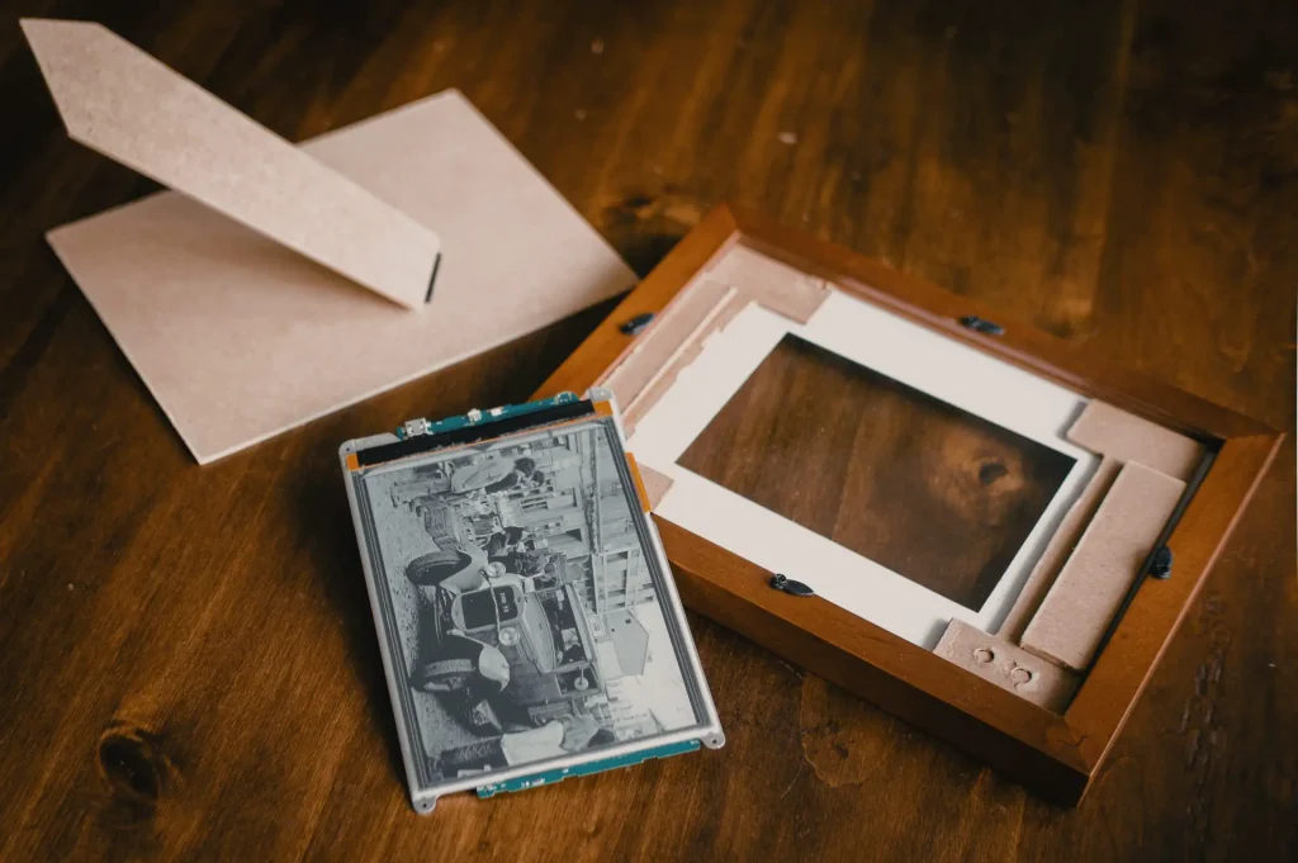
the wooden picture frame located at (896, 657) longest visible dimension:
235 millimeters.
the wooden picture frame located at (896, 657) z distance from camera:
651 millimeters.
